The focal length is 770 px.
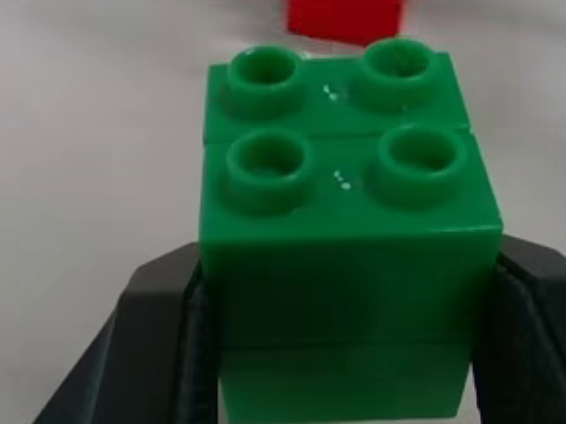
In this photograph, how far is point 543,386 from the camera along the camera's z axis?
0.069 m

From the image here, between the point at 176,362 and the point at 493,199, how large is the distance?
0.039 meters

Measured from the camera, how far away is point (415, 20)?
0.210 metres

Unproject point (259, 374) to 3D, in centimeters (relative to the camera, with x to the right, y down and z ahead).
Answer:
(-0.3, 2.0, 9.6)

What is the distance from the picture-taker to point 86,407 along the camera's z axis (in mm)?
67

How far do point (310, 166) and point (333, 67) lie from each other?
0.024 metres

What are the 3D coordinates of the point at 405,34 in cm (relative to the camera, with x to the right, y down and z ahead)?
(3.2, -4.7, 20.5)

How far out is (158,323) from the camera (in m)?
0.074

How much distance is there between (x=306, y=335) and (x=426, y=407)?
2.3cm

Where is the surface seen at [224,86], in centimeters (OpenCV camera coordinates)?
(-0.8, -1.6, 10.0)

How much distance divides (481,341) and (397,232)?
20 mm

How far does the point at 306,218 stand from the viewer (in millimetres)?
83

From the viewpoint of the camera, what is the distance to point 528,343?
0.241 ft

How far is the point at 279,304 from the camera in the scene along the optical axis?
0.286ft

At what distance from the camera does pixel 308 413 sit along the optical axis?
0.102 metres

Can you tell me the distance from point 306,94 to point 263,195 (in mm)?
22

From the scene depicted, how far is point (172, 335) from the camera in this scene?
7.2 cm

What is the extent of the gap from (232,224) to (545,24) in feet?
0.518
